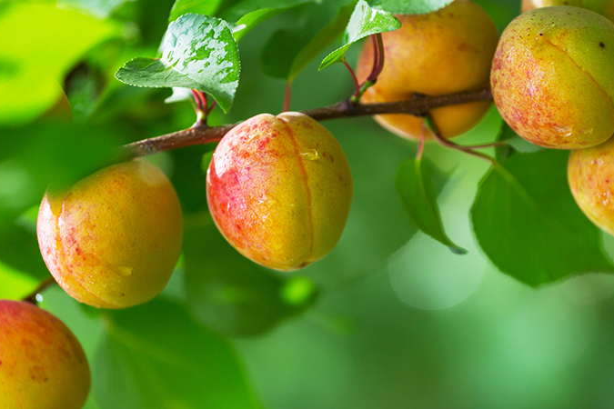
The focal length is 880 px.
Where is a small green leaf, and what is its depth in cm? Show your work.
Position in the image: (536, 222)
Edge pixels: (492, 167), (578, 273)
Size in the image = sqrt((578 - 492)^2 + (273 - 167)^2) = 136 px
Actual size: about 4.8 cm
Distance = focal length * actual size / size in the image = 880 * 4.8 / 136 = 31.1 cm
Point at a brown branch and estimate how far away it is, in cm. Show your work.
Position in the image: (317, 114)
Edge pixels: (124, 146), (489, 92)
Size in the image = sqrt((489 - 124)^2 + (146 - 92)^2) = 369 px
Actual size: about 11.6 cm
Distance = focal length * actual size / size in the image = 880 * 11.6 / 369 = 27.7 cm
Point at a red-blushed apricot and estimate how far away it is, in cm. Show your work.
Position in the image: (279, 190)
Edge pixels: (265, 114), (296, 268)
Size in the image = sqrt((296 - 265)^2 + (268 - 114)^2) = 157 px
Actual size: about 4.3 cm
Distance = focal length * actual size / size in the image = 880 * 4.3 / 157 = 24.1 cm
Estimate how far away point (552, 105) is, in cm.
24.7
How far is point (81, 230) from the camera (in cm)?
23.8
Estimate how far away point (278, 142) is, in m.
0.239
